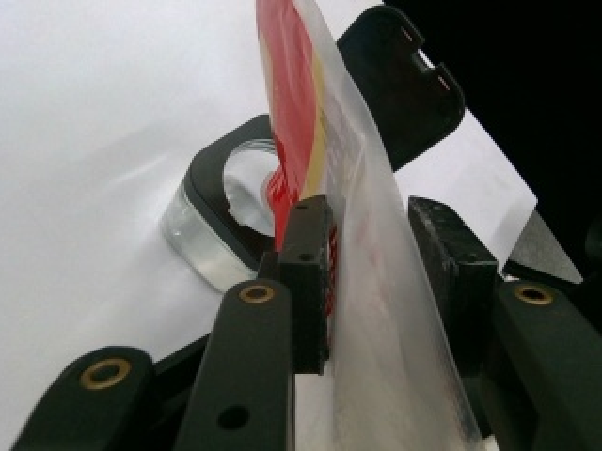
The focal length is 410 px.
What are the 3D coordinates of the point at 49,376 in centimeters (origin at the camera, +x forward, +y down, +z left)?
(21.5, 7.8, 12.8)

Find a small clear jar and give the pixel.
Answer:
[213,226]

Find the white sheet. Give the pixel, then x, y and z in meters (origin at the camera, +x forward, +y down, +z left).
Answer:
[49, 141], at (0.250, -0.050, 0.149)

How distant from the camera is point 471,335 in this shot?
0.08m

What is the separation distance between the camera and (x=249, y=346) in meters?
0.06

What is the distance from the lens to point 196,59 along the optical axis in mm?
313

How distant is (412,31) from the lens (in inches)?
7.31

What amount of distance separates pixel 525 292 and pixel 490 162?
411mm

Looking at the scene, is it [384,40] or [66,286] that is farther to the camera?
[66,286]

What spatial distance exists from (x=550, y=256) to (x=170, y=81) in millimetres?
1500

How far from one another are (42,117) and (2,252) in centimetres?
8.5

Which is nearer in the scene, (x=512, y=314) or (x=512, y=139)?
(x=512, y=314)

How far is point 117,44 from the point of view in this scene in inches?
11.34

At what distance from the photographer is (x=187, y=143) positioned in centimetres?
28.9

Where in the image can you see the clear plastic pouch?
[343,170]

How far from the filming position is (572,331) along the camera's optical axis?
6.3cm

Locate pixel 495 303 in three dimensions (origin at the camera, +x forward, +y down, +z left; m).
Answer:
(0.075, 0.015, -0.037)

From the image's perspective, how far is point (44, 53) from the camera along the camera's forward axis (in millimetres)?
264

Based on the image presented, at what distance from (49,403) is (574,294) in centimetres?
46.3
